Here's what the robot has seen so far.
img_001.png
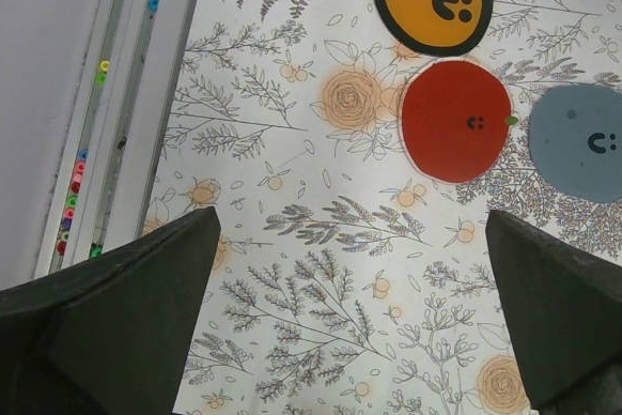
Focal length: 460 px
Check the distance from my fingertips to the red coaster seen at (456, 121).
19cm
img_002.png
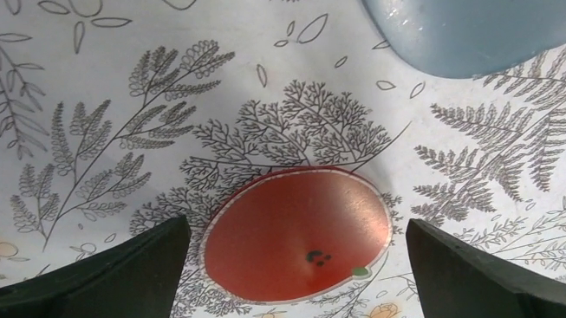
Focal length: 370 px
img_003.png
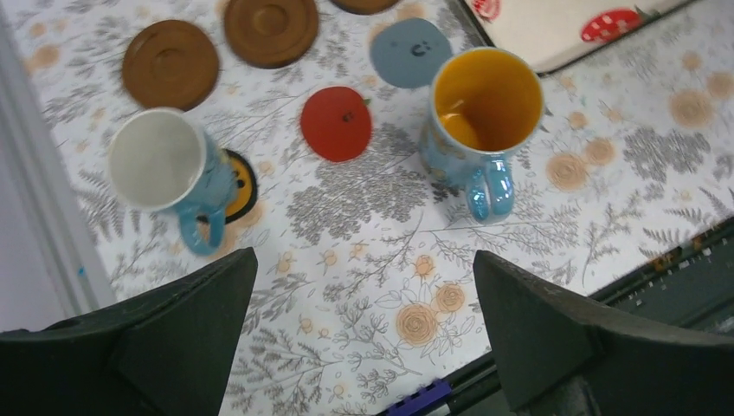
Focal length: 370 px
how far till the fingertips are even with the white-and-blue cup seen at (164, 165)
16cm
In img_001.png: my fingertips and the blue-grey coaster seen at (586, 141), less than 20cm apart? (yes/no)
no
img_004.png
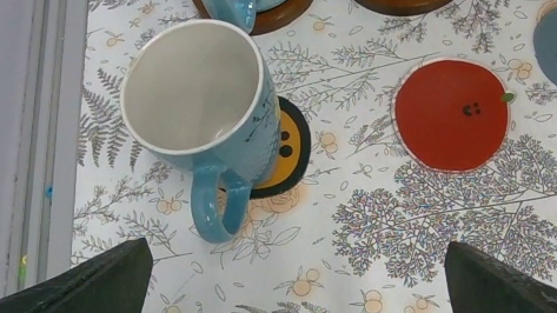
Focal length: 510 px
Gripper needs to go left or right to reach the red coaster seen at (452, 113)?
right
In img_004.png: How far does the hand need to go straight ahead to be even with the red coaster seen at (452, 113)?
19cm
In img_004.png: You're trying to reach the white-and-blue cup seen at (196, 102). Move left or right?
left
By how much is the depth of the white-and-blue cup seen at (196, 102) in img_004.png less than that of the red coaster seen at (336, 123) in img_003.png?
6cm
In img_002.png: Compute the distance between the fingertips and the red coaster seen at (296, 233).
1cm
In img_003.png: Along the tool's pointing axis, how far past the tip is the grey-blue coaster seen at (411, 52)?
31cm
